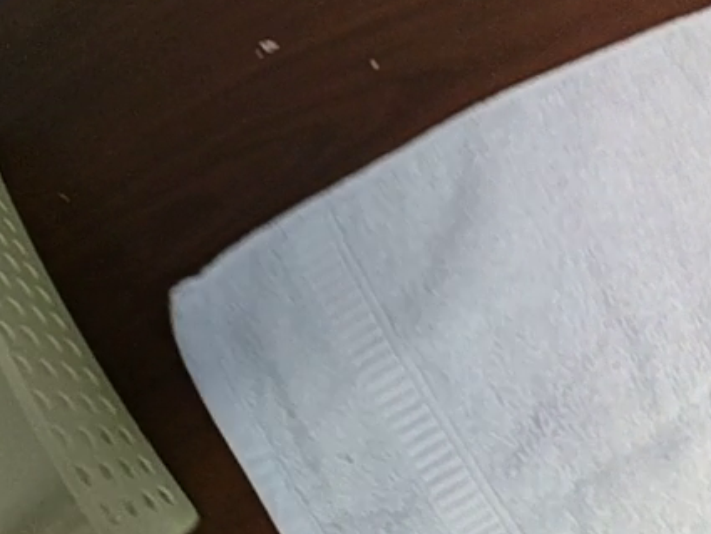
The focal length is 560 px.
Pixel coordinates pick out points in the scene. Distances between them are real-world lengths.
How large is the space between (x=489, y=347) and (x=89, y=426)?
0.159m

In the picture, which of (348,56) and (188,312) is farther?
(348,56)

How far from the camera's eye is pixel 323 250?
9.46 inches

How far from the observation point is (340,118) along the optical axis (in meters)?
0.255

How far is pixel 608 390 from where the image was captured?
0.213 metres

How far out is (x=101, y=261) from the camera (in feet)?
0.827

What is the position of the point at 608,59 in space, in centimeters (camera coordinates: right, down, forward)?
(12.3, -10.7, 25.0)

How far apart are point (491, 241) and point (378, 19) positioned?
0.128 metres

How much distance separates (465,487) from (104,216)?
0.207 meters

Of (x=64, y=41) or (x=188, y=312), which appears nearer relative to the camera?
(x=188, y=312)

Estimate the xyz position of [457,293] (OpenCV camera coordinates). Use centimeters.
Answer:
(4.2, 1.1, 22.9)

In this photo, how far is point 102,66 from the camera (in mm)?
280

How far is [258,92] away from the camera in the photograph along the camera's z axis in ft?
0.864

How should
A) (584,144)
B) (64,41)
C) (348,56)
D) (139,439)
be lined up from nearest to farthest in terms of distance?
(139,439)
(584,144)
(348,56)
(64,41)

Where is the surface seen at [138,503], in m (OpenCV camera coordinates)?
(-0.079, 0.081, 0.177)

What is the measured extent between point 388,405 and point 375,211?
82mm

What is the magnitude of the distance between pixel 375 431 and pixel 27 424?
0.557 feet

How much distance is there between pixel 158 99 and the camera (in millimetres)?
269

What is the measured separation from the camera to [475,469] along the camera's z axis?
0.212m

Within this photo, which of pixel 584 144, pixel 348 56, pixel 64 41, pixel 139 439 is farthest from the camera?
pixel 64 41

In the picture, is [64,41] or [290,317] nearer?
[290,317]

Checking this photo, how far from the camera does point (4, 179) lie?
271mm
